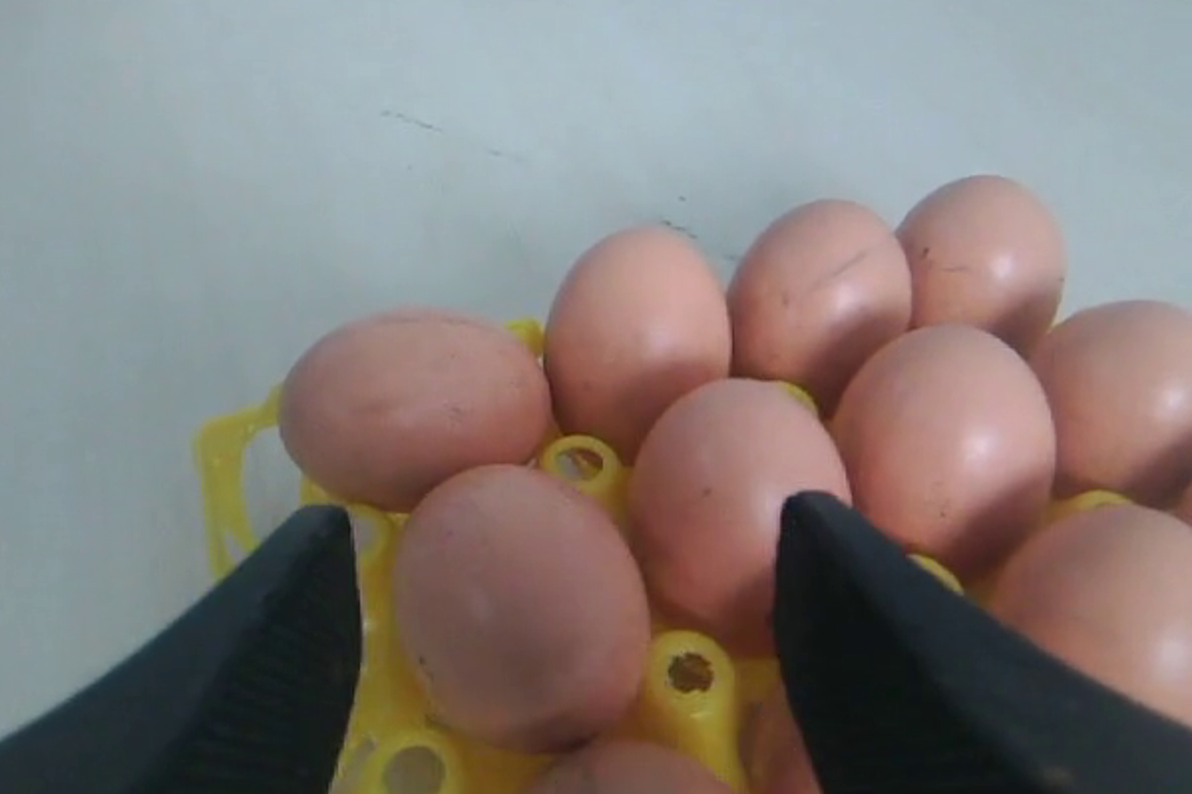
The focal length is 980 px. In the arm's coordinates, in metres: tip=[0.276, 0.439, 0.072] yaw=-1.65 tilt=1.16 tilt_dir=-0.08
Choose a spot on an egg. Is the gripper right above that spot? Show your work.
Egg: pixel (516, 605)
Spot straight below the gripper: (549, 727)
Offset right in the image ~ -0.006 m
Offset up in the image ~ 0.016 m
Image right, in the arm's axes = (cos(yaw), sin(yaw)) = (cos(-1.65), sin(-1.65)) = (-0.079, -0.997)
Image up, in the arm's axes = (-sin(yaw), cos(yaw)) = (0.997, -0.079)
Move = offset right * image right + offset up * image up = -0.006 * (-0.079, -0.997) + 0.016 * (0.997, -0.079) = (0.016, 0.005) m
Goal = tip + move = (0.276, 0.439) + (0.016, 0.005) = (0.292, 0.444) m
Distance to move = sqrt(0.016**2 + 0.005**2) = 0.017 m
Lined up (within 0.02 m)? 0.017 < 0.02, so yes
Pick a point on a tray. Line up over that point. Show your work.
Tray: pixel (239, 456)
Spot straight below the gripper: (549, 727)
Offset right in the image ~ -0.068 m
Offset up in the image ~ 0.069 m
Image right, in the arm's axes = (cos(yaw), sin(yaw)) = (cos(-1.65), sin(-1.65)) = (-0.079, -0.997)
Image up, in the arm's axes = (-sin(yaw), cos(yaw)) = (0.997, -0.079)
Move = offset right * image right + offset up * image up = -0.068 * (-0.079, -0.997) + 0.069 * (0.997, -0.079) = (0.074, 0.062) m
Goal = tip + move = (0.276, 0.439) + (0.074, 0.062) = (0.350, 0.501) m
Distance to move = sqrt(0.074**2 + 0.062**2) = 0.097 m
Lined up to begin with (within 0.02 m)? 0.097 >= 0.02, so no
